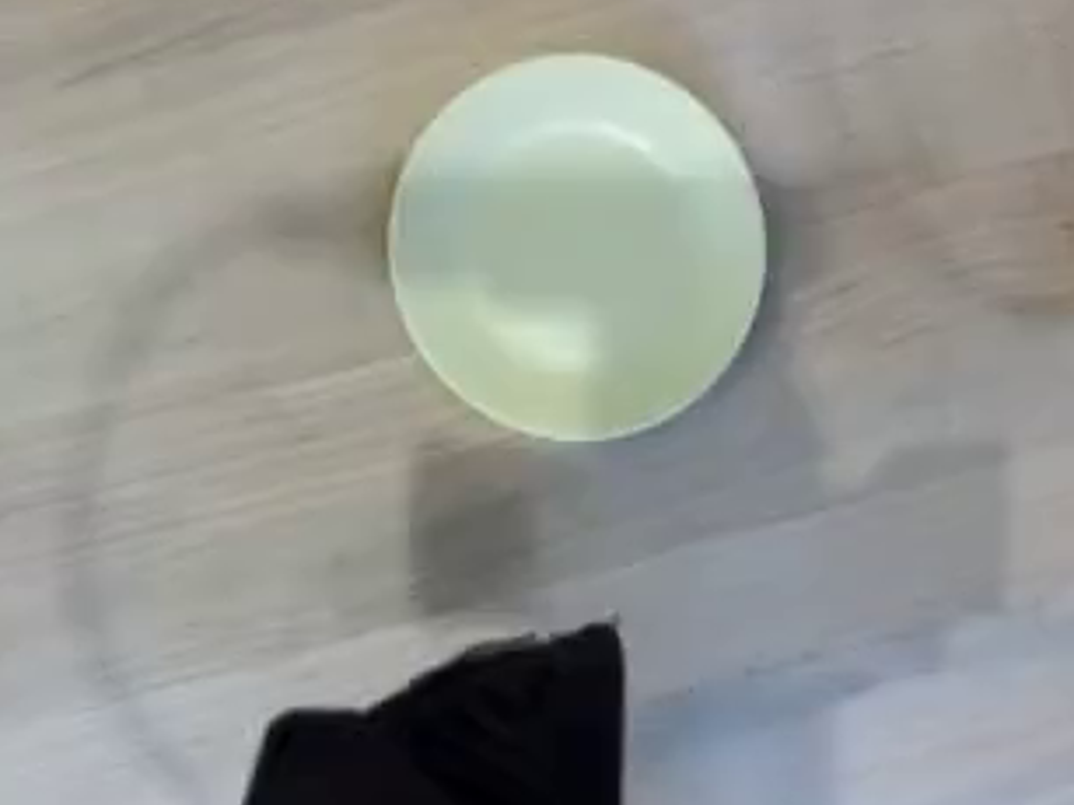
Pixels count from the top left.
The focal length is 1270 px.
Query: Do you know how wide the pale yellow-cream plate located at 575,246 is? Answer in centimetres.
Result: 12 centimetres.
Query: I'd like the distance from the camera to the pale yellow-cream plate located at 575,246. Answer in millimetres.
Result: 392 millimetres.
